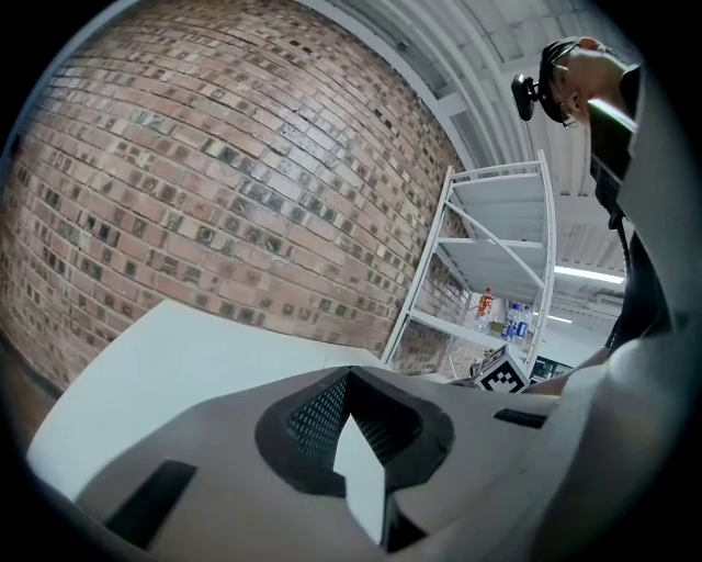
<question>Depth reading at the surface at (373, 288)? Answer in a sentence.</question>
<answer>In camera coordinates, the surface at (373, 288) has a depth of 0.746 m.</answer>
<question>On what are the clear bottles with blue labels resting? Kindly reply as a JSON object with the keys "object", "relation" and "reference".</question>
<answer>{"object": "clear bottles with blue labels", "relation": "on", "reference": "white shelf rack"}</answer>
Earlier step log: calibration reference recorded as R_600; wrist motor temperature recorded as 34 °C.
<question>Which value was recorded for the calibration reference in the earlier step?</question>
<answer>The value was R_600.</answer>
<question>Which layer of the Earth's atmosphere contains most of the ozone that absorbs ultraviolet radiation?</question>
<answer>The stratosphere contains most of the ozone that absorbs ultraviolet radiation.</answer>
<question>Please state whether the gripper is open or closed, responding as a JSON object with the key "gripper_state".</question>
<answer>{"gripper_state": "closed"}</answer>
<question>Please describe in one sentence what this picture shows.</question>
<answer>A fisheye view from a gripper shows a white surface beside a brick wall, with a white metal shelf rack holding bottles and a person wearing glasses and a head-mounted device on the right.</answer>
